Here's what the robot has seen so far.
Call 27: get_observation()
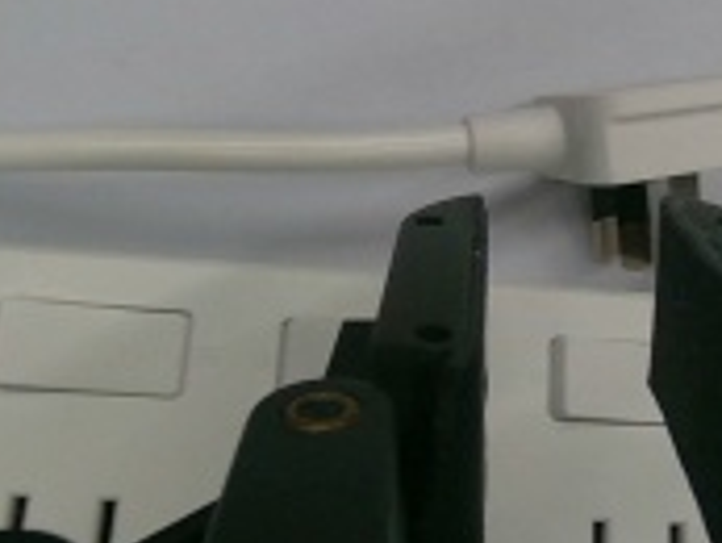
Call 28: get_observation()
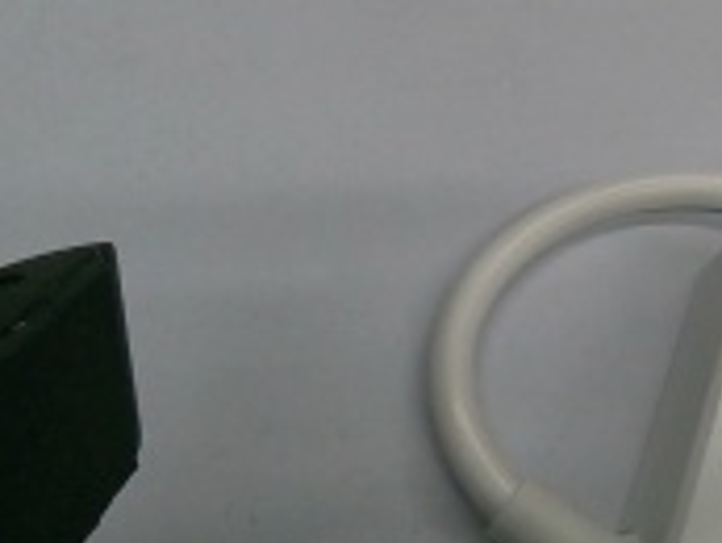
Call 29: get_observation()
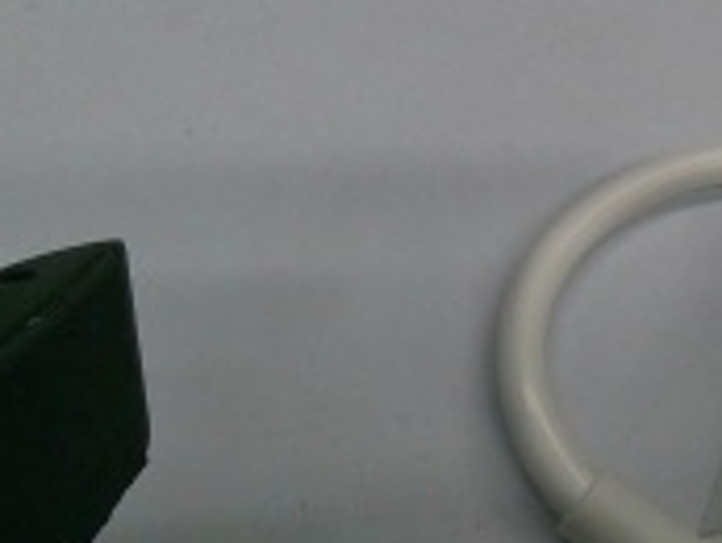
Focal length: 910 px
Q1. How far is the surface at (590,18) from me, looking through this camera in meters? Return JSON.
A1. {"answer_m": 0.168}

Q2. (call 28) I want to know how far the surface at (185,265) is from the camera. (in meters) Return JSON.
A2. {"answer_m": 0.158}

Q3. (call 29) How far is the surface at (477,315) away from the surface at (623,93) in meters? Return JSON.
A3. {"answer_m": 0.053}

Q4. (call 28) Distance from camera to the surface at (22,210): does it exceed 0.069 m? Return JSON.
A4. {"answer": true}

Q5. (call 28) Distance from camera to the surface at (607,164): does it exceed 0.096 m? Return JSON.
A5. {"answer": true}

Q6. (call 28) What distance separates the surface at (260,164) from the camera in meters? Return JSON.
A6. {"answer_m": 0.168}

